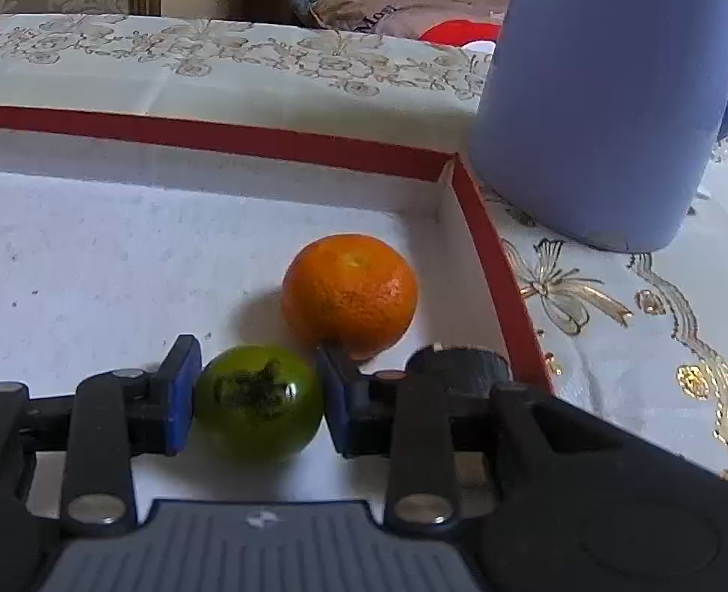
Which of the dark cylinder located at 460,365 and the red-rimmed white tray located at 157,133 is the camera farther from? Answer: the red-rimmed white tray
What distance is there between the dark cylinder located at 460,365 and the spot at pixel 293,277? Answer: about 2.5 inches
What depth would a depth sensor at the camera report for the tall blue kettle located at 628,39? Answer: about 9.1 inches
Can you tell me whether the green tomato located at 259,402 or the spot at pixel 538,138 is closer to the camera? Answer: the green tomato located at 259,402
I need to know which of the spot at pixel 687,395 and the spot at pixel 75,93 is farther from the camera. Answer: the spot at pixel 75,93
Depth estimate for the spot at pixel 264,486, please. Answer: about 6.0 inches
